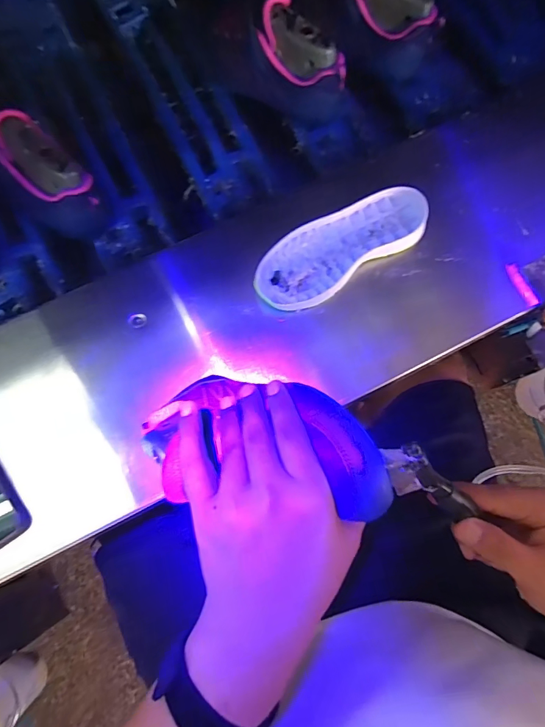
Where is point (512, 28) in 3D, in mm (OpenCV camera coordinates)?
(330, -456, 577)

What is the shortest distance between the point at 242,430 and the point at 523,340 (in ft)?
1.335

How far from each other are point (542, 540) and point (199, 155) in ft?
1.848

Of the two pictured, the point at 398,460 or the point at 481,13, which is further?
the point at 481,13

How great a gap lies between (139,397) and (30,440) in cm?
14.6

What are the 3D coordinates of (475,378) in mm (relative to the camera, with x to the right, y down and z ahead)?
(324, 25, 643)

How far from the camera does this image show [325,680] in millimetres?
336

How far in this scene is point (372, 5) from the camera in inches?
19.48

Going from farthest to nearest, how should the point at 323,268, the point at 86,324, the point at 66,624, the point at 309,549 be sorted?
the point at 66,624 → the point at 86,324 → the point at 323,268 → the point at 309,549

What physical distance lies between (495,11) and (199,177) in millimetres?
472

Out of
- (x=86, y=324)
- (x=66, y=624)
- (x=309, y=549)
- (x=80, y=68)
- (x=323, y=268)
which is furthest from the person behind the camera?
(x=66, y=624)

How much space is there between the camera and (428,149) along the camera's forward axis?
495 mm

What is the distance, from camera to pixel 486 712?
9.84 inches

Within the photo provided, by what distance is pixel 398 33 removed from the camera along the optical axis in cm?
50.7

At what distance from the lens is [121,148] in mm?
558

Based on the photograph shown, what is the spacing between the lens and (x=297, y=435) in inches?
10.02

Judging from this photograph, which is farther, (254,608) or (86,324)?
(86,324)

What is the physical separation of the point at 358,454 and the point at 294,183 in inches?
15.51

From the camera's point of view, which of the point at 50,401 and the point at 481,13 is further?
the point at 481,13

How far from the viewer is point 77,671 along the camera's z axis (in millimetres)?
1084

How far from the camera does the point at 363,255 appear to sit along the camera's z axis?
453 mm

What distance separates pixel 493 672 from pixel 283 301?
1.180ft

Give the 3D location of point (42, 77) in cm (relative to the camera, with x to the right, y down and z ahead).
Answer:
(-29.9, -37.2, 58.5)
